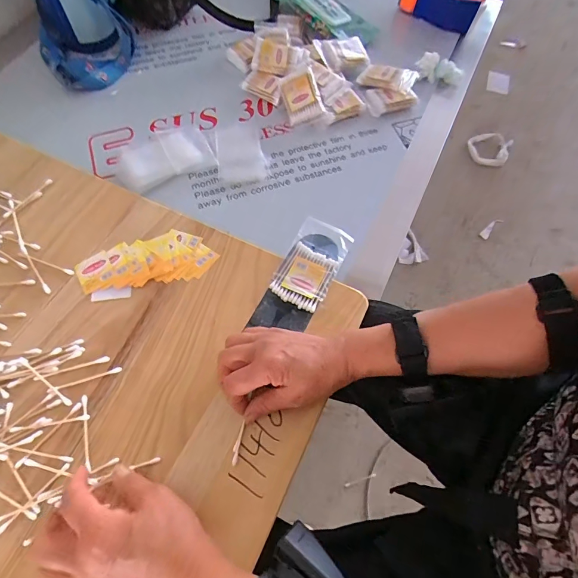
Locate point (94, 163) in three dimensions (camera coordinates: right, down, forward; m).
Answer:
(-0.299, -0.193, 0.583)

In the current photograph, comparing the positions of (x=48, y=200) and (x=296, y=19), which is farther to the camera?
(x=296, y=19)

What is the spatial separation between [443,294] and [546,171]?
624 mm

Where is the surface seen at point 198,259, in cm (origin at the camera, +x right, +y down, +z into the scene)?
(-10.8, -3.5, 44.7)

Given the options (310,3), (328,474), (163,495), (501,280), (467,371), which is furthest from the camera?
(501,280)

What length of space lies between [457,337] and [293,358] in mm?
144

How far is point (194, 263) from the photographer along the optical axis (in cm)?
44.5

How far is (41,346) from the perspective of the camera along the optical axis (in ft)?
1.29

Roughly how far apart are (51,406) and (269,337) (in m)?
0.22

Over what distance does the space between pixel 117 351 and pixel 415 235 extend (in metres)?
0.91

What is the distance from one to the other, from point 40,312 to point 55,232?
0.339 ft

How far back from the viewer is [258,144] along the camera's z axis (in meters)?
0.59

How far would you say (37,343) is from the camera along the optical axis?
15.64 inches

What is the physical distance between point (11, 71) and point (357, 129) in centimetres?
58.8

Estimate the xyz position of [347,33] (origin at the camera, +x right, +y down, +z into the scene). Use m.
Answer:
(0.111, -0.481, 0.703)

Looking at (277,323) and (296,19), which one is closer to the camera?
(277,323)

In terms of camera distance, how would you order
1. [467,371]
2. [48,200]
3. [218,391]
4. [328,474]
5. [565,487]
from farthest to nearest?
[328,474] → [48,200] → [218,391] → [467,371] → [565,487]

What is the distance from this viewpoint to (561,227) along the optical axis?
1094 mm

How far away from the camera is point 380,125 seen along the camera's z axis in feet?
2.03

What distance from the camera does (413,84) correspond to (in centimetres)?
63.6

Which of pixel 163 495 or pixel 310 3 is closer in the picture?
pixel 163 495

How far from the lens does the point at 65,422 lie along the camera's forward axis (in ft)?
1.18

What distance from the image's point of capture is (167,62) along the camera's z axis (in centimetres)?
68.3
